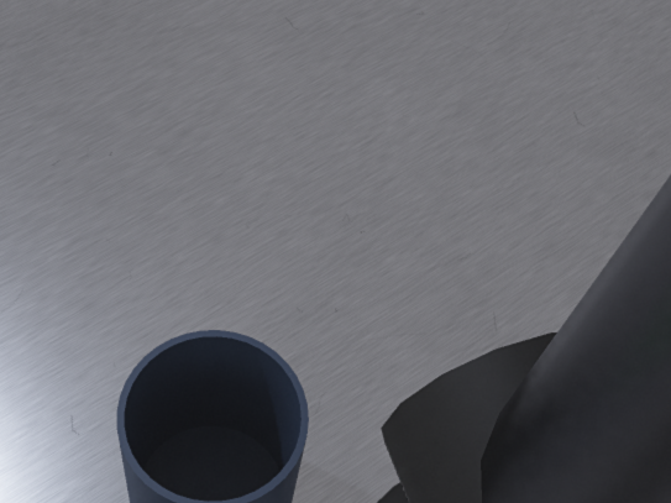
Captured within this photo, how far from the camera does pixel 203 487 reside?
0.516 meters

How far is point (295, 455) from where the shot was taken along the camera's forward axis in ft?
1.398

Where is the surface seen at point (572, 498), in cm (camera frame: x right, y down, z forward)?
(6.5, 6.8, 30.2)

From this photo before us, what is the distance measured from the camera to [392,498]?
491 millimetres

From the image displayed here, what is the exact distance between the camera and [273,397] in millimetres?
475

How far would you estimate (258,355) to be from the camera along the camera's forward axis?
1.489 ft

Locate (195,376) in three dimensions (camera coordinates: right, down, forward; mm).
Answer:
(-62, 55, 480)

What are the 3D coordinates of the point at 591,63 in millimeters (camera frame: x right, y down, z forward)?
(158, -116, 687)

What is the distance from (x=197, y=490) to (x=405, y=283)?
161mm

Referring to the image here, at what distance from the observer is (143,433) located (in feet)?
1.602

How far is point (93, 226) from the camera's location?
1.930 ft

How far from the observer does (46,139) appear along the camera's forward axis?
0.615m

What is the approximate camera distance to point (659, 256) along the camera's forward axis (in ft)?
0.789
